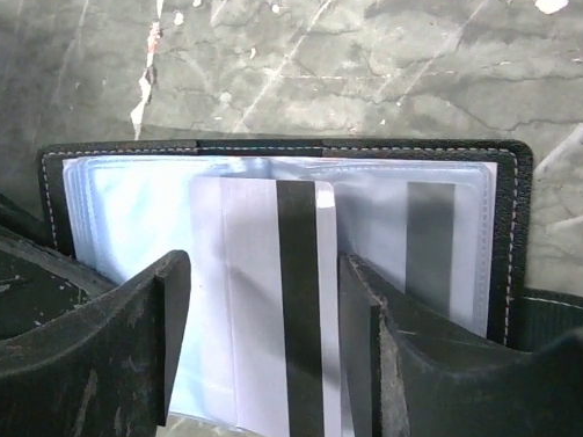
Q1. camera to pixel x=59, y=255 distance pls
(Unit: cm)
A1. 17.3 centimetres

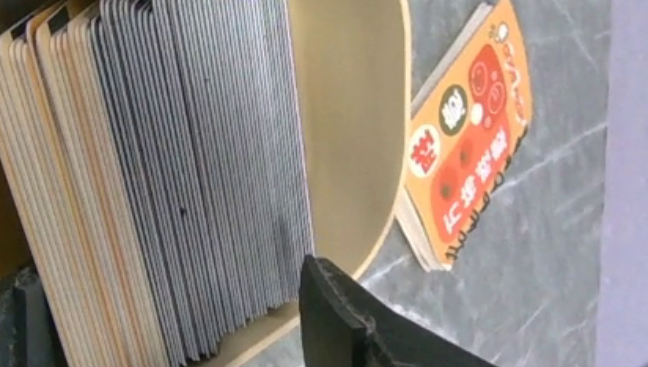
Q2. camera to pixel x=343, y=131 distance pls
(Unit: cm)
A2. 22.1 centimetres

